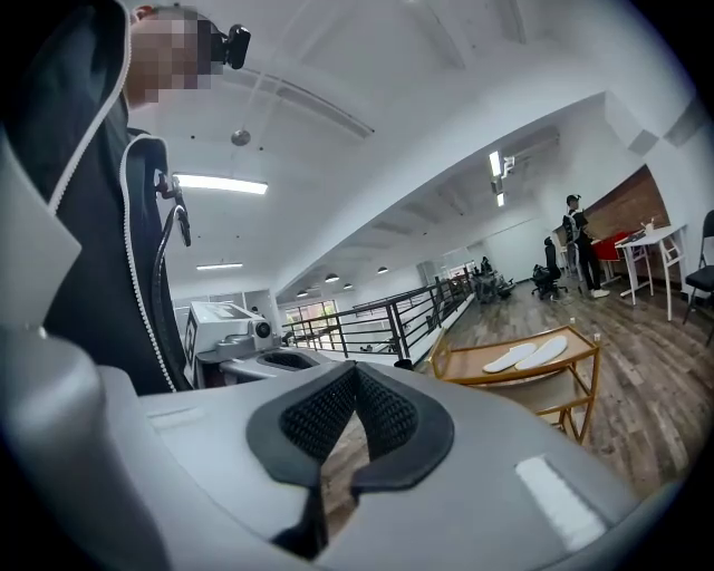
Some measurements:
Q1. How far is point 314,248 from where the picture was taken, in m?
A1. 3.506m.

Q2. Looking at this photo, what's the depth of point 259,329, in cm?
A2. 17.1cm.

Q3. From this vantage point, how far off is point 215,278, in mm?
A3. 4347mm.

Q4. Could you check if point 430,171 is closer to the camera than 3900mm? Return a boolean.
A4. True

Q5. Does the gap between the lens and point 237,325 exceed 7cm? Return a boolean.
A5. True

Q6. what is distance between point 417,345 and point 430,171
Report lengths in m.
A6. 2.647m.

